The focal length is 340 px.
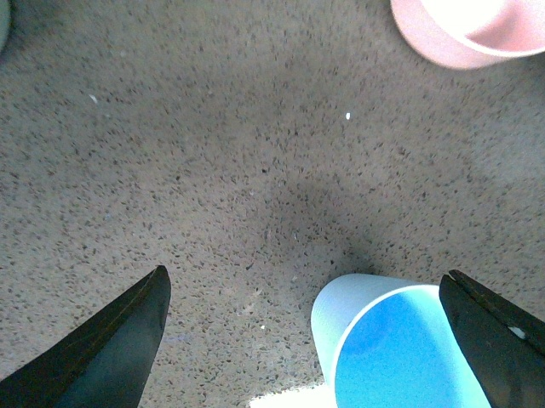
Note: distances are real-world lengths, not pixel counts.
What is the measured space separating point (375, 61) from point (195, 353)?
0.22 m

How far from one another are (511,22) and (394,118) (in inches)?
4.00

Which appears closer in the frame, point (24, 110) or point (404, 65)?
point (24, 110)

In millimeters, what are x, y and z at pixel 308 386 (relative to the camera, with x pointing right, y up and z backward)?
(23, -112, -213)

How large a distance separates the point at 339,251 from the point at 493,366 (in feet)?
0.46

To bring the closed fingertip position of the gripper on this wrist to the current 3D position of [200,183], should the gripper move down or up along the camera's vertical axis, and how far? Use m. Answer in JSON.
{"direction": "up", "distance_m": 0.037}

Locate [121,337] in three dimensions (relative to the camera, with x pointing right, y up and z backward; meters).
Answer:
(-0.033, -0.028, -0.074)

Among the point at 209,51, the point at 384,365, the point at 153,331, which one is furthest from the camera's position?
the point at 209,51

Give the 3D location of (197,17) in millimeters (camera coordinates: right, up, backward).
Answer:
(-48, 124, -218)

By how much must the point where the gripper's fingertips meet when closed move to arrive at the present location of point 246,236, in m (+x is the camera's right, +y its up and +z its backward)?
(-0.025, 0.004, -0.111)

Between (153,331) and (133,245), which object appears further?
(133,245)

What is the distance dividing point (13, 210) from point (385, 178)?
230 mm

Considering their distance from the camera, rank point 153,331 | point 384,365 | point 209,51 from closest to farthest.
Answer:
point 153,331, point 384,365, point 209,51

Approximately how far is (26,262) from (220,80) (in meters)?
0.16

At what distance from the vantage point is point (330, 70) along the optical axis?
226 mm

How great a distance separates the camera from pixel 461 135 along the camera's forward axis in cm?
23.2

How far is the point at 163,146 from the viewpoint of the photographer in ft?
0.69

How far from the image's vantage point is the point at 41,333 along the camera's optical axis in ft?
0.64

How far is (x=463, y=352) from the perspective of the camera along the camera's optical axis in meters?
0.09

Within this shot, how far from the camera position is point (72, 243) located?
7.91 inches

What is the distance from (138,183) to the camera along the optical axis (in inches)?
8.17

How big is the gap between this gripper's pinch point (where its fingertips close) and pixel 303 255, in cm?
11.5

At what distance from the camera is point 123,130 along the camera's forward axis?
208 millimetres

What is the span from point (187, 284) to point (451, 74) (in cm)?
22.7

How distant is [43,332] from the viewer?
0.20 meters

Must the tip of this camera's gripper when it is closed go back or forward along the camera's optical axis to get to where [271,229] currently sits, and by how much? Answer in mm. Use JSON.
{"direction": "forward", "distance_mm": 113}

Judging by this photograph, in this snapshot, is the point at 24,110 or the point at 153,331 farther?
the point at 24,110
